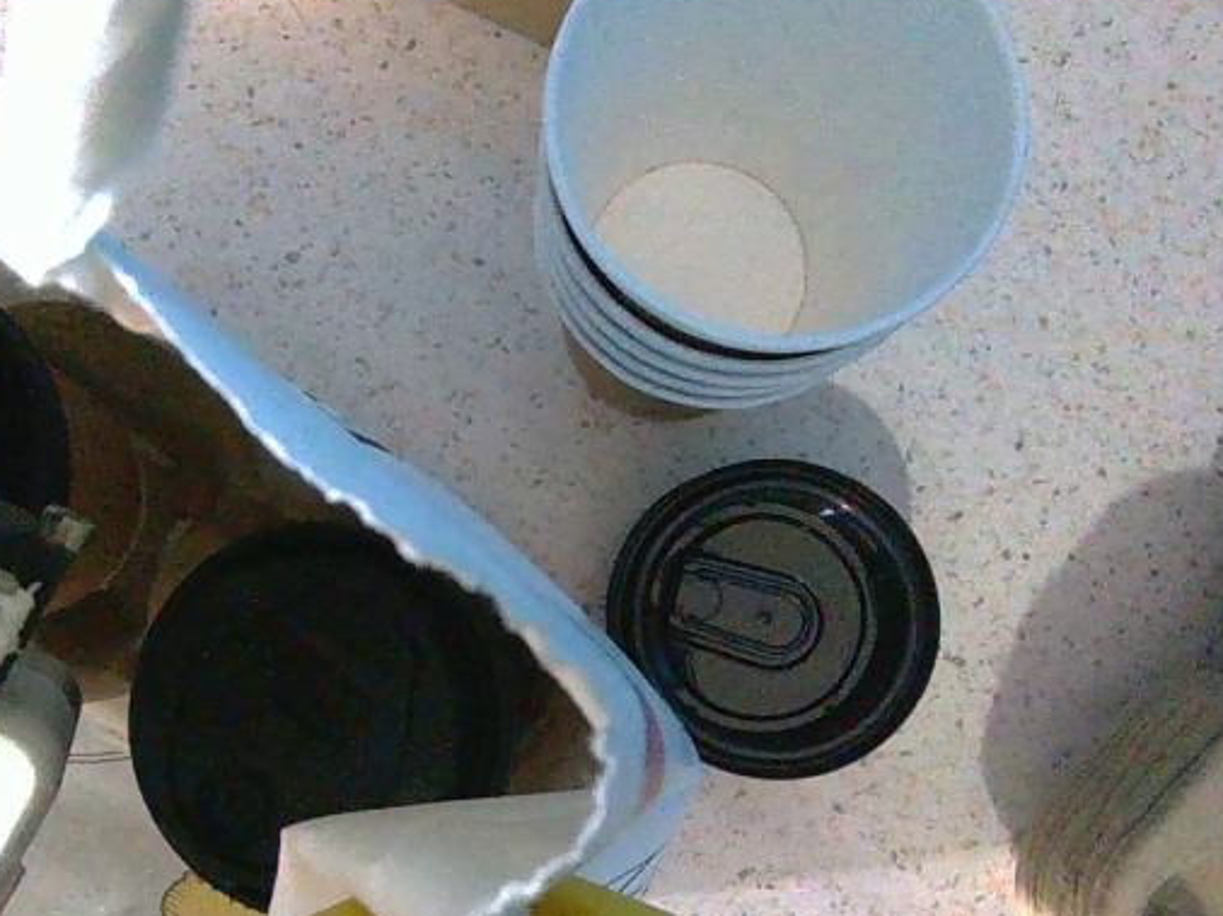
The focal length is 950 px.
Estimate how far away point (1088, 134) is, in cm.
31.4
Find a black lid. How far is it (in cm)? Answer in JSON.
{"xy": [774, 598], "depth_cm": 28.1}
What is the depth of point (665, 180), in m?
0.256
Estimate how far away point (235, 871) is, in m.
0.197
